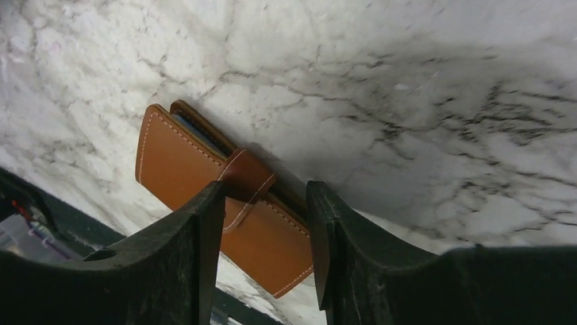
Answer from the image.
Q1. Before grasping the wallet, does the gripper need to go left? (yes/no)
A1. Yes.

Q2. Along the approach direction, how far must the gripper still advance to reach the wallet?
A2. 0.017 metres.

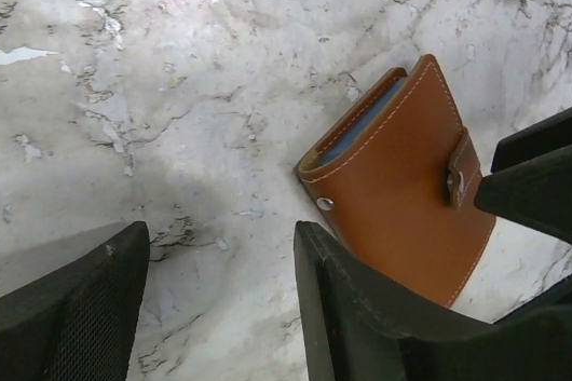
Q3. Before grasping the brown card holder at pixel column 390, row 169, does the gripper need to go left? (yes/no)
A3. No.

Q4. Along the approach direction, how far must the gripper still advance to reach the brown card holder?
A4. 0.036 metres.

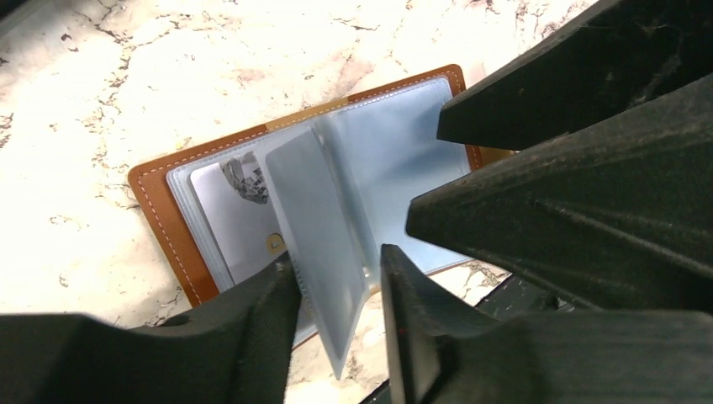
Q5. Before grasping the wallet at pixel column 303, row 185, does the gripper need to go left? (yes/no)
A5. Yes.

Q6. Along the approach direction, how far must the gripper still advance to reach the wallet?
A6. 0.013 metres.

